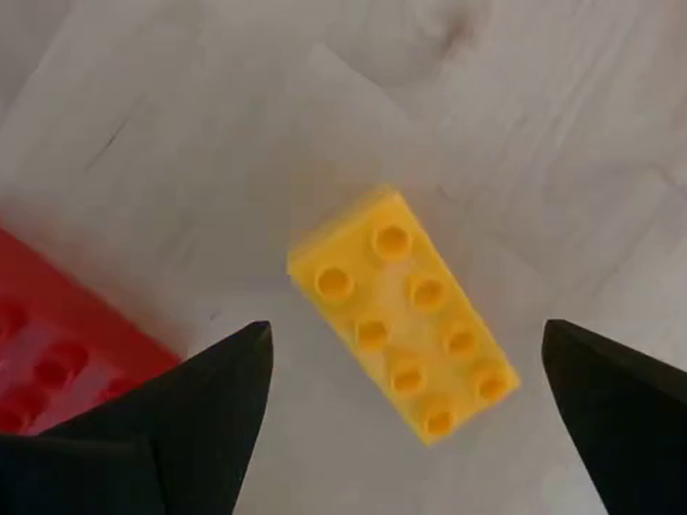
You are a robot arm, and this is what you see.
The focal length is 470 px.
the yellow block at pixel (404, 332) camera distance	11 centimeters
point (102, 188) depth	11 centimeters
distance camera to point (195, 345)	12 centimeters
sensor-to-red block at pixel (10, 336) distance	10 centimeters
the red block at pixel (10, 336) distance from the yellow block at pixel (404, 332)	9 centimeters
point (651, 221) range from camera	13 centimeters
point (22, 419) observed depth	10 centimeters
